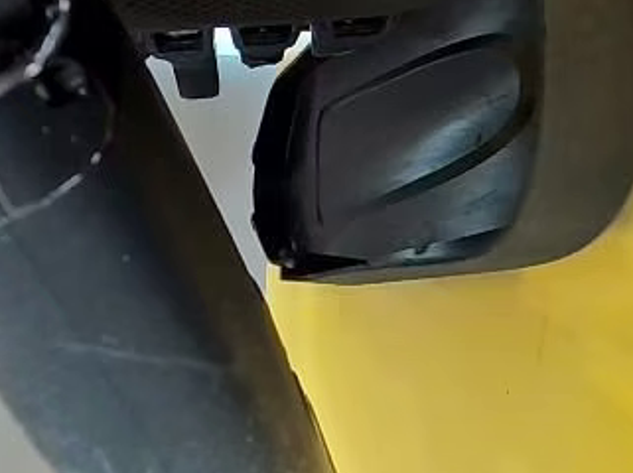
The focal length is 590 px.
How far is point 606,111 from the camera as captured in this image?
16.7 centimetres

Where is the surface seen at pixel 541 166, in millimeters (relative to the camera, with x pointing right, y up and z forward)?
(56, 19, 164)

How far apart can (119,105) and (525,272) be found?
20.0 centimetres

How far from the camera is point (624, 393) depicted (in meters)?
0.195

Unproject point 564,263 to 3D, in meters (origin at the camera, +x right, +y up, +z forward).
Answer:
(0.077, -0.007, 0.210)

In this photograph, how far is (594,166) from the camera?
0.562 ft

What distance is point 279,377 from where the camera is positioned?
0.072 metres

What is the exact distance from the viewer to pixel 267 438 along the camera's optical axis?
7.1 cm

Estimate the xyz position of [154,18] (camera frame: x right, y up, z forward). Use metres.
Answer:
(-0.021, 0.030, 0.075)

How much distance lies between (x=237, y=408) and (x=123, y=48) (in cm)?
4.0

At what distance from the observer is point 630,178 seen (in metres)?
0.179

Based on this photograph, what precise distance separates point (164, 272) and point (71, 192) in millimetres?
12

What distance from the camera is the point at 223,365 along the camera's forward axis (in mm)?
64

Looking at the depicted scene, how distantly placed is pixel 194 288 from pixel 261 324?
1.3 cm

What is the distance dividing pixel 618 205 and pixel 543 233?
2.2cm

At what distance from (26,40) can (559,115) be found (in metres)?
0.141

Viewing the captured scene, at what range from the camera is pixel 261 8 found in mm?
76

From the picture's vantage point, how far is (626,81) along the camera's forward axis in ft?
0.548
